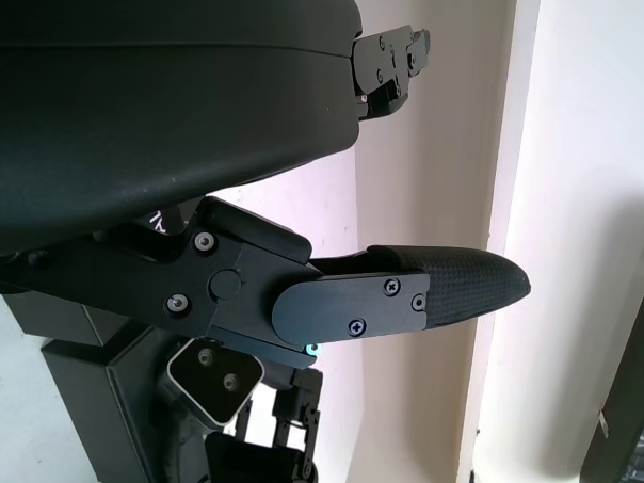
**Is point (517,194) nearer the camera than point (157,354) is?**
no

**Can you estimate how far point (517,194) is from point (467,144)?**
About 0.122 meters, straight-line.

**Estimate how far from the lens point (461,216) is.**
0.710 meters.

**Estimate the camera's range to point (613,409).**
About 0.826 meters from the camera.

